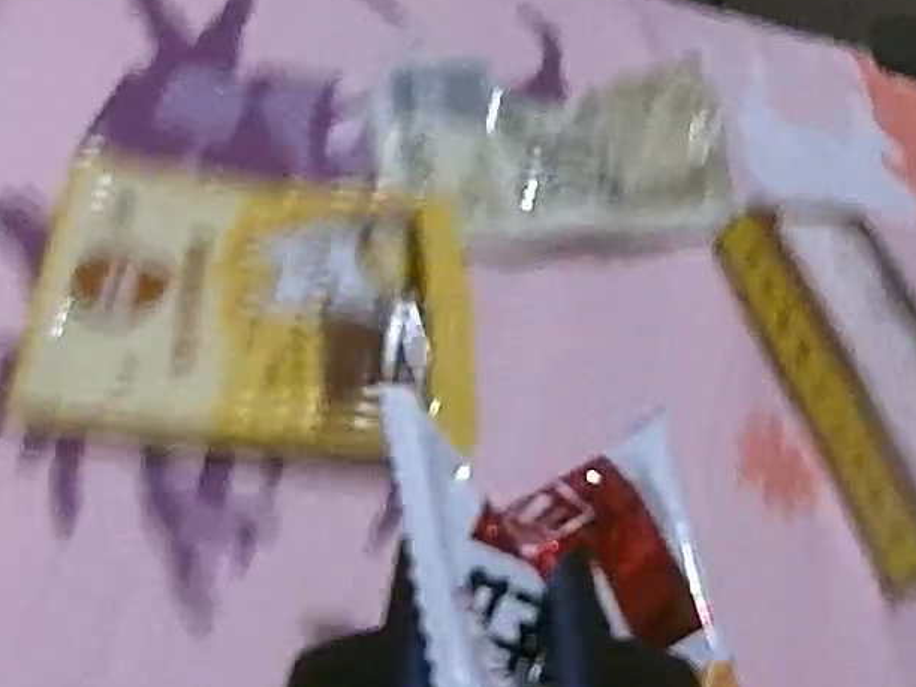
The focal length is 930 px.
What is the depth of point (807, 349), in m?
0.254
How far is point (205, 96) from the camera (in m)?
0.239
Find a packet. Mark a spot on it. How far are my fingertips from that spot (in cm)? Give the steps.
Where the fingertips would meet: at (488, 603), depth ≈ 13.1 cm
Packet: at (195, 310), depth ≈ 18.9 cm
Forward = object depth - fingertip depth = 18.9 - 13.1 = 5.8 cm
Right of the fingertips ≈ -6.2 cm
Down from the fingertips ≈ -4.6 cm
Total distance = √(forward² + right² + down²) = √(5.8² + (-6.2)² + (-4.6)²) = 9.7 cm
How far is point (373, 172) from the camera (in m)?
0.246
